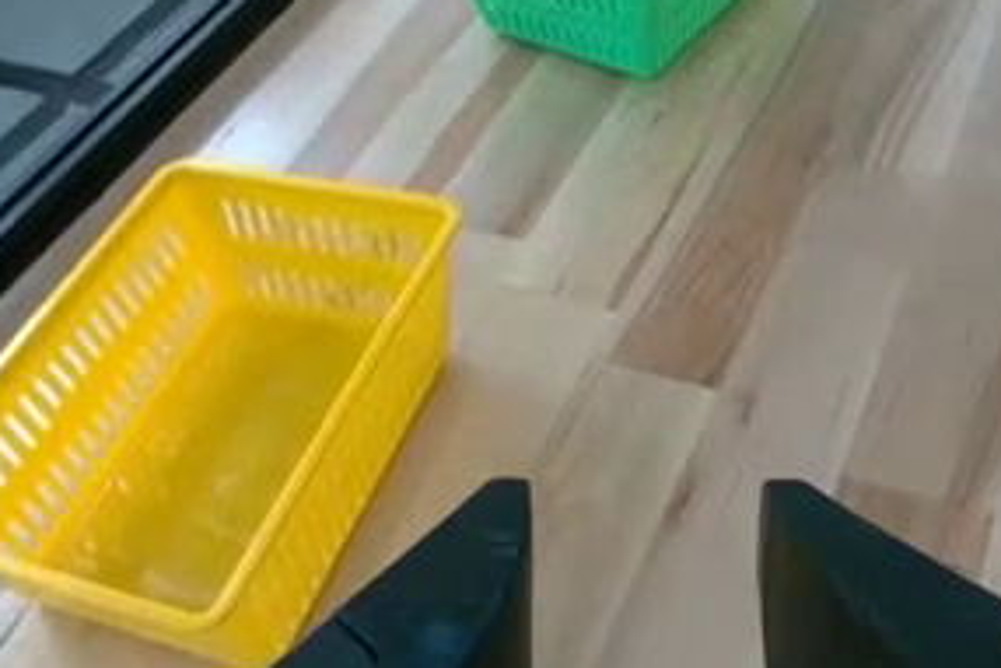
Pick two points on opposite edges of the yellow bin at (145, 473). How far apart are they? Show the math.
Real size: about 11.5 cm
Opposite edges: (46, 304), (377, 478)
Apparent size = sqrt((377 - 46)^2 + (478 - 304)^2) = 374 px
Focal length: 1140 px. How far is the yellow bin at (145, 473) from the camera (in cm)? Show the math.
Distance from the camera = focal length * real size / apparent size = 1140 * 11.5 / 374 = 35.1 cm
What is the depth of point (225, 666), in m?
0.315
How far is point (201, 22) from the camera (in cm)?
52.3
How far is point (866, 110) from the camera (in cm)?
44.2
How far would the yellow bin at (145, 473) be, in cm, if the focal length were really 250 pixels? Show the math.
Distance from the camera = focal length * real size / apparent size = 250 * 11.5 / 374 = 7.7 cm
